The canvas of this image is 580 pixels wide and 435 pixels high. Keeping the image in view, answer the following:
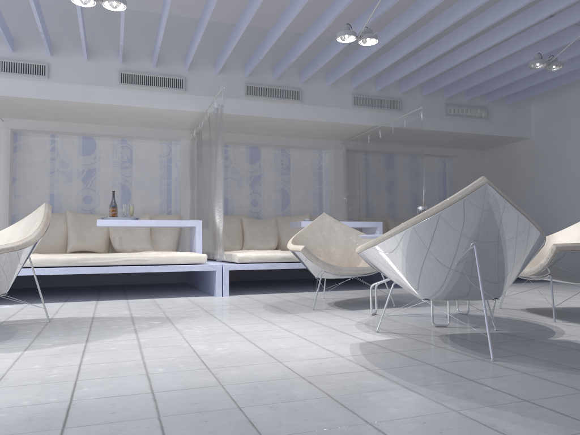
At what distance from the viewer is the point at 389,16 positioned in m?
5.75

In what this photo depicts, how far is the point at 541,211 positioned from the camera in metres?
7.14

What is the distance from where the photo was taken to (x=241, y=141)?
6.90m

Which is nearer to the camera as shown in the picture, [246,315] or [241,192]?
[246,315]

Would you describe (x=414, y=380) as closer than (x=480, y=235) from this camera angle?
Yes

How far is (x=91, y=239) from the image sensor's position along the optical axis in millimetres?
6025

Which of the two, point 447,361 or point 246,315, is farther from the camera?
point 246,315

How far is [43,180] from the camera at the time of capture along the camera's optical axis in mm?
6231

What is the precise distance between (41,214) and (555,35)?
5.06m

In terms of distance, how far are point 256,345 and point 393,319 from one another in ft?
3.67

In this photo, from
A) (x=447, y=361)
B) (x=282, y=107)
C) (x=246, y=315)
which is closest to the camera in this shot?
(x=447, y=361)

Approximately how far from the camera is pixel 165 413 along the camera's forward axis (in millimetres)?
1426

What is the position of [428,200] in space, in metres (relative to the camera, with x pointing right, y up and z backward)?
(2.23, 0.27, -8.09)

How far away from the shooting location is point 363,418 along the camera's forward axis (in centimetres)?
137

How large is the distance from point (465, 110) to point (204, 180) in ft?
12.4

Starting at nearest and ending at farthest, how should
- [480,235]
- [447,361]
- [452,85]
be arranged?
[447,361] < [480,235] < [452,85]

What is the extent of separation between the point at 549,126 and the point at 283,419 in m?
6.98

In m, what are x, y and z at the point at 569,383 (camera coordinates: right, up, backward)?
(0.95, -0.56, -1.70)

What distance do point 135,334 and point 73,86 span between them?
140 inches

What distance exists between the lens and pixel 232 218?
6.75m

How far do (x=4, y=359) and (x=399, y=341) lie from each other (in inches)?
69.8

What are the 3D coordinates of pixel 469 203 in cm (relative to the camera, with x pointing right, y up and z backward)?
(75, 6, -211)

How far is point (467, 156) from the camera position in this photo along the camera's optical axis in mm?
8147
